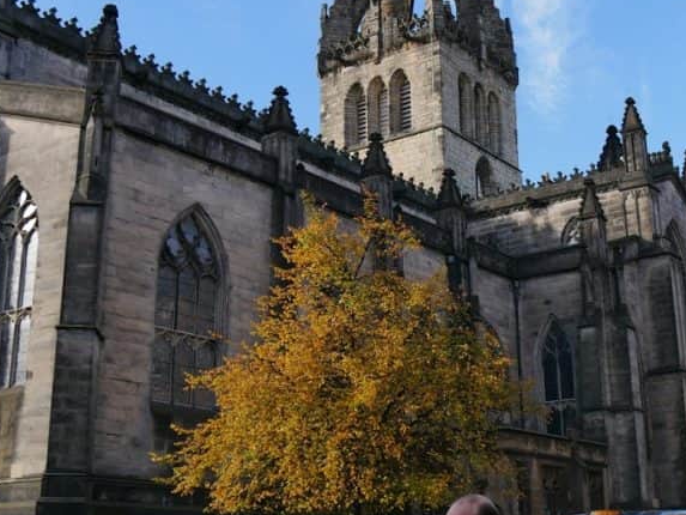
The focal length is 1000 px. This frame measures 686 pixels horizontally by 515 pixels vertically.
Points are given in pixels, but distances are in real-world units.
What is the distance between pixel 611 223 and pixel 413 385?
26.1 m

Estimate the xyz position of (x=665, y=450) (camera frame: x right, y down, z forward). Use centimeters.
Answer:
(1235, 741, 3831)

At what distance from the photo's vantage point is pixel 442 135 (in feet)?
175

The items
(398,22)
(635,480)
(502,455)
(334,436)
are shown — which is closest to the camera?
(334,436)

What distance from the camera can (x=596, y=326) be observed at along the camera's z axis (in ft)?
122

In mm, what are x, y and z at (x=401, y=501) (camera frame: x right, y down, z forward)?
(1132, 4633, 19405)

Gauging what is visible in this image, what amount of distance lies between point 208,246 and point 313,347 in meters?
6.97

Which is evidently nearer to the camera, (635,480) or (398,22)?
(635,480)

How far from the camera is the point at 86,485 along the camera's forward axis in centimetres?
2036

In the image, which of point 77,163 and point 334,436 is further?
point 77,163

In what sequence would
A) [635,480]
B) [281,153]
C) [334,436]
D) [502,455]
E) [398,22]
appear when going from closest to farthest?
[334,436], [502,455], [281,153], [635,480], [398,22]

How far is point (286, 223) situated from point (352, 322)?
7366mm

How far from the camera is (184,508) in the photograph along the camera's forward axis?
22456mm

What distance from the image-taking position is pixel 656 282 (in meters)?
40.2

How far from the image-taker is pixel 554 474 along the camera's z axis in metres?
32.4

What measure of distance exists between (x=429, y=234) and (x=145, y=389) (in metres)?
15.0

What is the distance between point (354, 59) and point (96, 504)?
4094 cm

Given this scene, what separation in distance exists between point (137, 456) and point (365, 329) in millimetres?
6032

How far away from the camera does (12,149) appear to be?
2403cm

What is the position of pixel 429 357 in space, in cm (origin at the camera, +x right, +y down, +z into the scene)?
(170, 195, 1977)

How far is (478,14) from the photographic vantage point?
5944 cm

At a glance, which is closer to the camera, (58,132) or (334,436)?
(334,436)

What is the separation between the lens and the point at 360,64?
5781 cm
